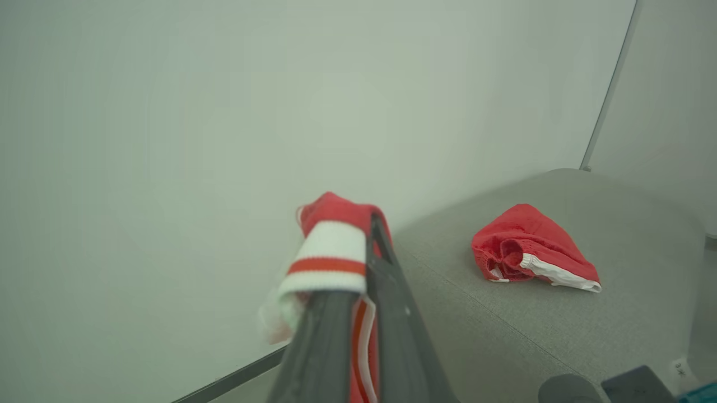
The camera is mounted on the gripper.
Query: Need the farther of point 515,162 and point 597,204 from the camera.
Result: That's point 515,162.
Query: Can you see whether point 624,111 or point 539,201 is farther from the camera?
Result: Point 624,111 is the farther one.
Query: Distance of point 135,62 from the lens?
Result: It's 328 mm away.
